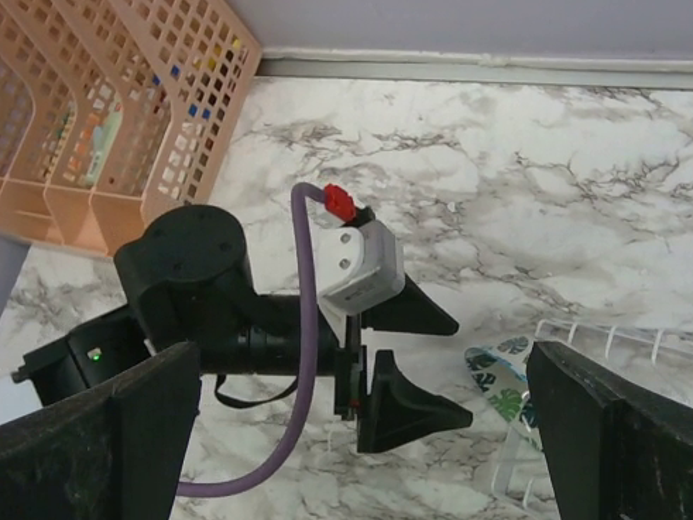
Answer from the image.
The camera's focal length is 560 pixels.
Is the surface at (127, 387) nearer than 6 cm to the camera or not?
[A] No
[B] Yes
A

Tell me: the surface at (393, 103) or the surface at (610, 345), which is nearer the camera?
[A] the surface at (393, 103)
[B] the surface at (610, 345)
B

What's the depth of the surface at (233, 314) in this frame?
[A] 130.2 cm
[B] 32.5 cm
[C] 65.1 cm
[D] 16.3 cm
B

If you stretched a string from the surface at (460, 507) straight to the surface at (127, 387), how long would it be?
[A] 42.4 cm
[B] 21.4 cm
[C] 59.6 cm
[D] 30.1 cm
A

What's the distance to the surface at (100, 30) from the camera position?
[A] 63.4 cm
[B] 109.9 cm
A

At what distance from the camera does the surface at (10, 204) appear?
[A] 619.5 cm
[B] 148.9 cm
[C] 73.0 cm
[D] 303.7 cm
C

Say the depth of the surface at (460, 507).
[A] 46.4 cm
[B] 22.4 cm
A

